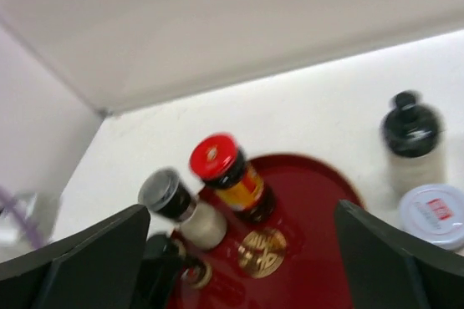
[INFO] fingertips → the black-capped bottle at pixel (412, 127): 24.7cm
